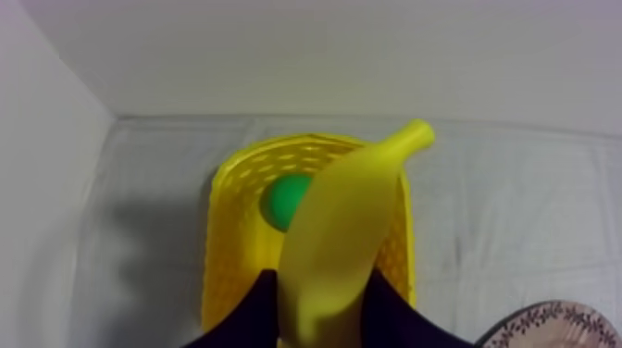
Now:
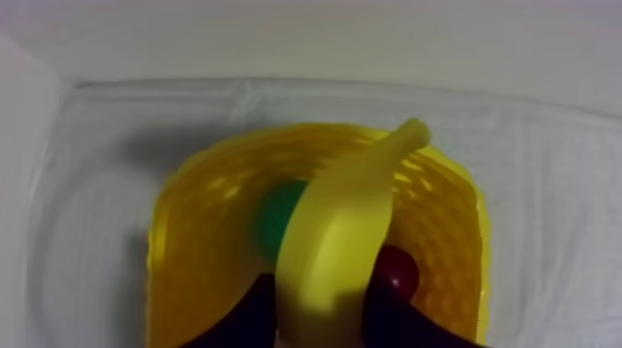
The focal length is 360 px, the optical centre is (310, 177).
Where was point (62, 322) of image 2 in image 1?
[108, 294]
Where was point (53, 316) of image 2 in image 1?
[100, 289]
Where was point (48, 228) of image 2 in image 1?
[99, 221]
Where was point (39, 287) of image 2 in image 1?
[88, 268]
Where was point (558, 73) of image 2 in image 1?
[467, 97]
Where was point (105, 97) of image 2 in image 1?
[148, 126]
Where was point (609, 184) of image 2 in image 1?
[523, 175]
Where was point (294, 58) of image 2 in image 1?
[288, 99]
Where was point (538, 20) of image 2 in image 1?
[442, 64]
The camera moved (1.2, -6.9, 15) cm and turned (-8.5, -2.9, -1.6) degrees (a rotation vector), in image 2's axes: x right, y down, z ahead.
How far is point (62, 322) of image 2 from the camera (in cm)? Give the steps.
Same point in image 1: (108, 294)
Lens distortion: too large to triangulate
Depth by eye ≈ 29.6 cm
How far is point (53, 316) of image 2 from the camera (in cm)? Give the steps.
Same point in image 1: (100, 289)
Lens distortion: too large to triangulate
Depth by eye ≈ 29.8 cm
